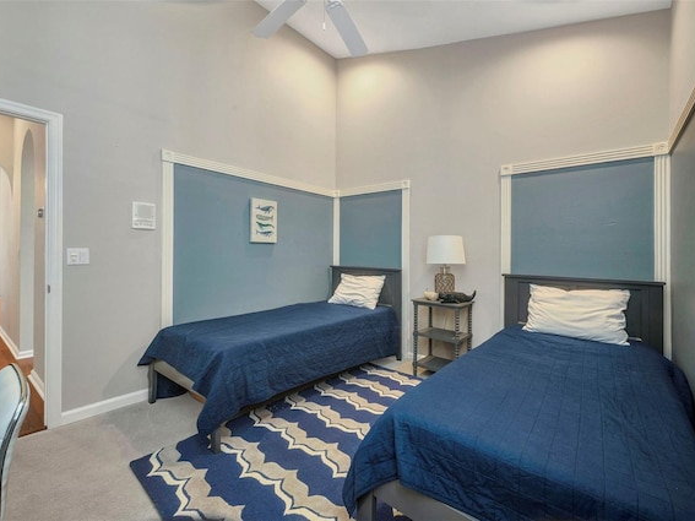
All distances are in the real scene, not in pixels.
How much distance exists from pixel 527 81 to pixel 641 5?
872 millimetres

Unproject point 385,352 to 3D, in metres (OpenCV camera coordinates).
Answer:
(0.40, 0.95, 3.40)

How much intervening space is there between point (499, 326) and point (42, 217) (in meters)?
3.93

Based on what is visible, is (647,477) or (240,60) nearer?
(647,477)

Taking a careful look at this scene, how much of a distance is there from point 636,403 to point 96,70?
3.81 meters

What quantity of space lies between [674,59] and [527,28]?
1.24 metres

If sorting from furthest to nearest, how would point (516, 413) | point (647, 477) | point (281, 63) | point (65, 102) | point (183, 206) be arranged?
point (281, 63) > point (183, 206) > point (65, 102) > point (516, 413) > point (647, 477)

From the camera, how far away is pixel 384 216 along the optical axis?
387 centimetres

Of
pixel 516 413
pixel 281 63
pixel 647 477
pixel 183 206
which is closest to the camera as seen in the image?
pixel 647 477

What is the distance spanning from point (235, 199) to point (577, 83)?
10.7 feet

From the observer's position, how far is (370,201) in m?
4.00

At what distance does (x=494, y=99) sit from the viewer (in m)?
3.18

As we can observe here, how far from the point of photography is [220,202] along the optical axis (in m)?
3.18

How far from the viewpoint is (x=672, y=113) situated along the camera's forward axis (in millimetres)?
2271

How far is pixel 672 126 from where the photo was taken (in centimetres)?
227

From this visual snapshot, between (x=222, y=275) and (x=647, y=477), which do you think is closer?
(x=647, y=477)

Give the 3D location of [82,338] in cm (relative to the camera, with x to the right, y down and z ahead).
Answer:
(-187, 56, 245)

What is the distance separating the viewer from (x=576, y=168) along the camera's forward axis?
272cm

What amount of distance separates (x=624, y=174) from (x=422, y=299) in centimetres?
197

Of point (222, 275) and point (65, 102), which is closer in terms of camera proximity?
point (65, 102)

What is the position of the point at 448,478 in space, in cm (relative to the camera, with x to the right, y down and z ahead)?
(36, 77, 115)

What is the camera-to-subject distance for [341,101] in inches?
169

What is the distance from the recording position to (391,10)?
307 cm
